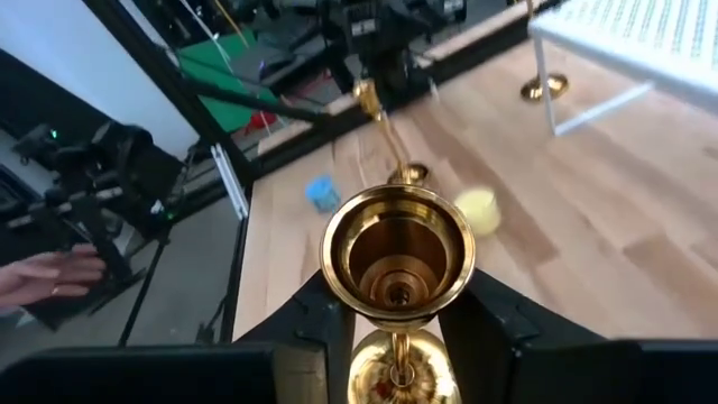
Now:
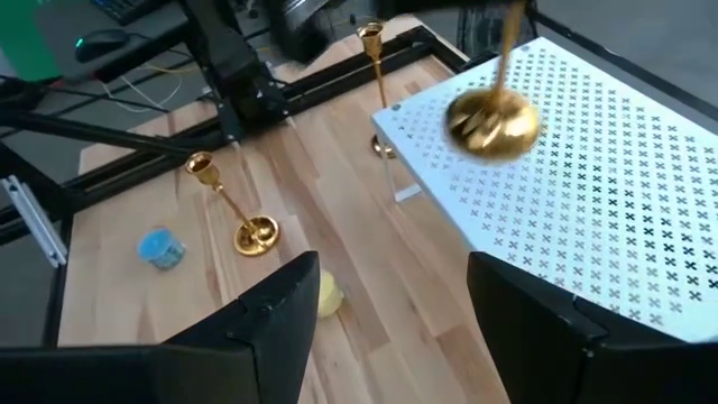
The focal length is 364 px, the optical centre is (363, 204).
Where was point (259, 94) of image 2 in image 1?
[405, 67]
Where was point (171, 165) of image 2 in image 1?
[328, 139]
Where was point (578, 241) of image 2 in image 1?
out of view
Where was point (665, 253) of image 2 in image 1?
out of view
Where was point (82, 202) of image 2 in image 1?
[260, 172]
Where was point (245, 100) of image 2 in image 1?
[393, 72]
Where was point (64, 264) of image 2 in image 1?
[246, 217]
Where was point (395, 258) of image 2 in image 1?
[559, 182]
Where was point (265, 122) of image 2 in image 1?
[410, 95]
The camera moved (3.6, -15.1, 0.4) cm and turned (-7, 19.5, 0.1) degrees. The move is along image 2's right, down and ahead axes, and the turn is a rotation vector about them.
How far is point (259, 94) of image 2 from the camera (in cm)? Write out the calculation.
Same point in image 1: (405, 67)
Lens distortion: small
Corrected for the turn = (405, 67) rotated by (7, -19.5, -0.1) degrees = (278, 10)
Disparity in y = 10 - 94 = -84 px
Pixels from centre = 10 - 204 = -194 px
Depth = (focal length * move down - pixels from centre * move ahead) / disparity = (364 * (-15.1) - (-194) * 0.4) / (-84) = (-5496.4 - (-77.6)) / (-84) = -5418.8 / (-84) = 64.5 cm
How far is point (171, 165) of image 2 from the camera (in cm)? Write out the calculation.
Same point in image 1: (328, 139)
Lens distortion: small
Corrected for the turn = (328, 139) rotated by (7, -19.5, -0.1) degrees = (190, 83)
Disparity in y = 83 - 165 = -82 px
Pixels from centre = 83 - 204 = -121 px
Depth = (focal length * move down - pixels from centre * move ahead) / disparity = (364 * (-15.1) - (-121) * 0.4) / (-82) = (-5496.4 - (-48.4)) / (-82) = -5448 / (-82) = 66.4 cm
